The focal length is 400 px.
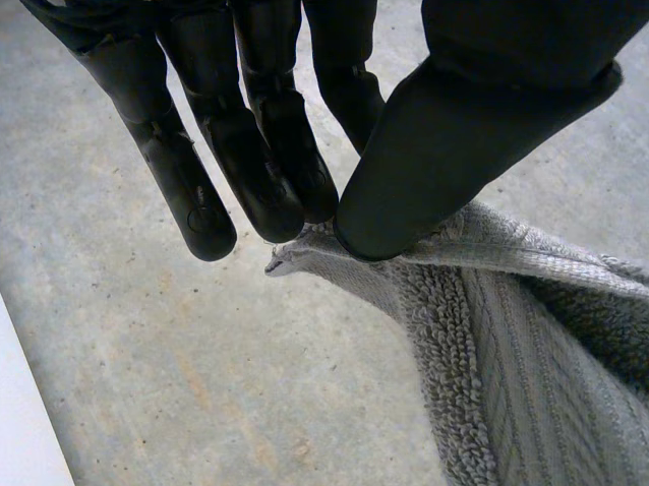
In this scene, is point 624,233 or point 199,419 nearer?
point 199,419

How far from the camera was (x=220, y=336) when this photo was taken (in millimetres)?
703

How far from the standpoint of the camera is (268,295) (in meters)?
0.734

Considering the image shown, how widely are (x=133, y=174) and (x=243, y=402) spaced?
0.498 meters

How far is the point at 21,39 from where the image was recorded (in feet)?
2.988

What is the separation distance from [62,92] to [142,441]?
0.744 meters

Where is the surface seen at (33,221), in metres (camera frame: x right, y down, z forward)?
(-0.557, -0.042, 0.758)

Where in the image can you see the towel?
(305, 254)

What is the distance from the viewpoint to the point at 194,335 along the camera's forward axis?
701 mm

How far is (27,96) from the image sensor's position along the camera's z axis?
0.858 metres

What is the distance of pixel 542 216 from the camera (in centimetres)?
83.1

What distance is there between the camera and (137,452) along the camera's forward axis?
630 millimetres

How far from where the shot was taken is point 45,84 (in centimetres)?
87.0

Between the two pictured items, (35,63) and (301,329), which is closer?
(301,329)

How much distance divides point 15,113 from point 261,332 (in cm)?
70.7

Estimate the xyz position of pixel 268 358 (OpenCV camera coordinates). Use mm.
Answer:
(-98, 201, 693)

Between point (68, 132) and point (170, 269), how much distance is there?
38.7cm
